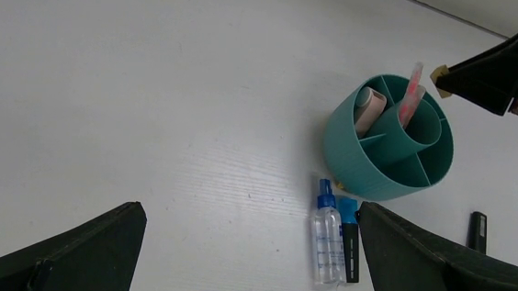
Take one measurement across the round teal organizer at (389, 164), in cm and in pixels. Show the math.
Actual span ≈ 14.3 cm
Opposite edges: (367, 81), (404, 194)
Span in pixels = √((404 - 367)² + (194 - 81)²) = 119 px
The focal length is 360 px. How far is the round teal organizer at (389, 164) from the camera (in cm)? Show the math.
Distance from the camera = focal length × actual span / span in pixels = 360 × 14.3 / 119 = 43.3 cm
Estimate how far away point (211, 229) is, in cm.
40.4
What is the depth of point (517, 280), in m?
0.067
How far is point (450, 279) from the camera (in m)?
0.078
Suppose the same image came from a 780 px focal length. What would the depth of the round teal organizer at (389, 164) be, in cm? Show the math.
Distance from the camera = focal length × actual span / span in pixels = 780 × 14.3 / 119 = 93.7 cm
